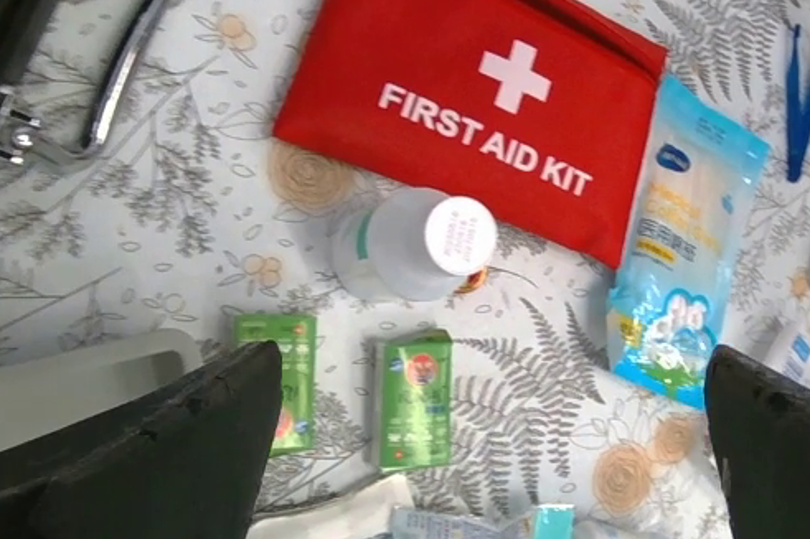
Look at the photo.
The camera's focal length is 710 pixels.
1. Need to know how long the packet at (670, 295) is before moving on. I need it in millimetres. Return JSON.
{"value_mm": 173}
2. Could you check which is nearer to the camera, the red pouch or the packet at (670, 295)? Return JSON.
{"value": "red pouch"}
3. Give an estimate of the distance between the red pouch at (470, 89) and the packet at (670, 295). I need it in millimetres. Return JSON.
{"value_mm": 160}
